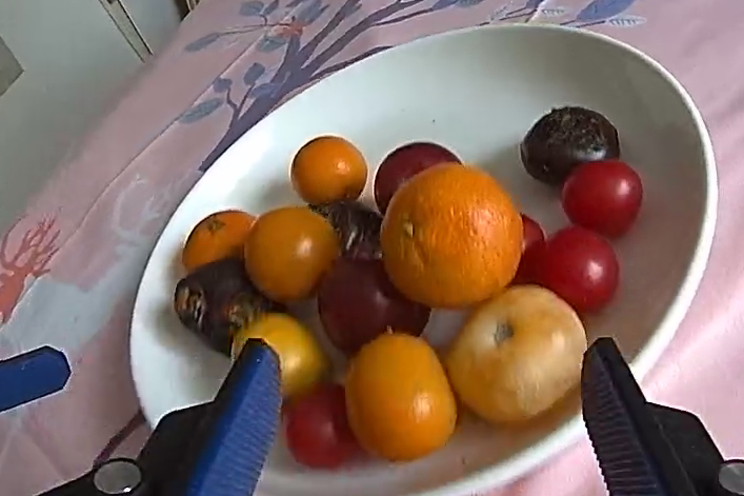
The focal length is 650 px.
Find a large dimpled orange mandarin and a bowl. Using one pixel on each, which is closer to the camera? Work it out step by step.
Large dimpled orange mandarin: pixel (449, 227), depth ≈ 19.5 cm
Bowl: pixel (467, 91), depth ≈ 33.7 cm
Compare the depths: 19.5 < 33.7
Closer: large dimpled orange mandarin
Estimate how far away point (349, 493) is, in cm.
18.2
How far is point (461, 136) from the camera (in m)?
0.324
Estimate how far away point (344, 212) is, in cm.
27.4
